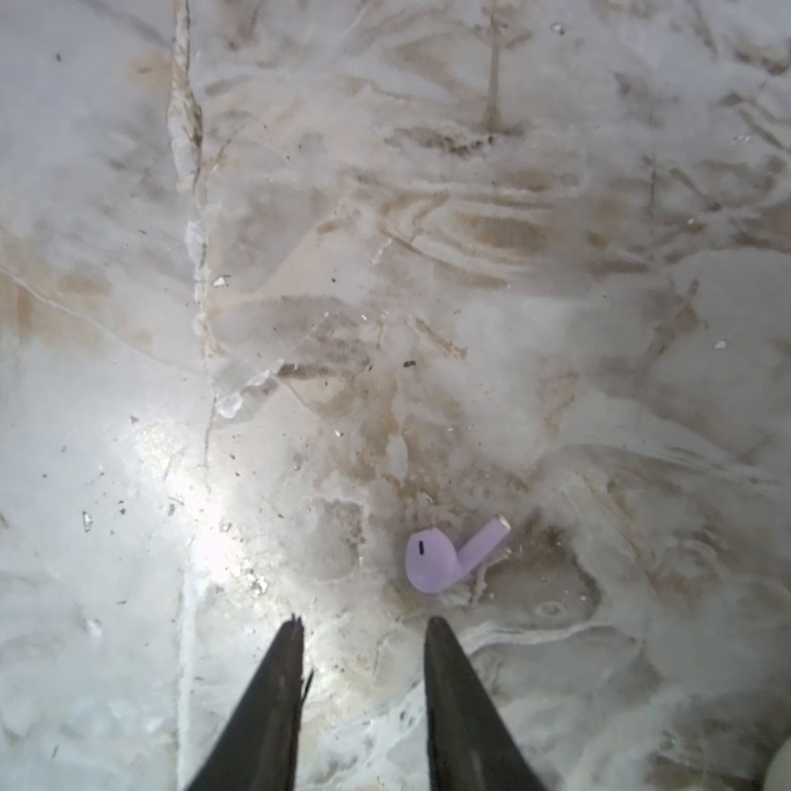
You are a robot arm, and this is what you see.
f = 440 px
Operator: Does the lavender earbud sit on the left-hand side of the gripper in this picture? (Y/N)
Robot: N
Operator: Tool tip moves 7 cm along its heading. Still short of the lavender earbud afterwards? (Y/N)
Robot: N
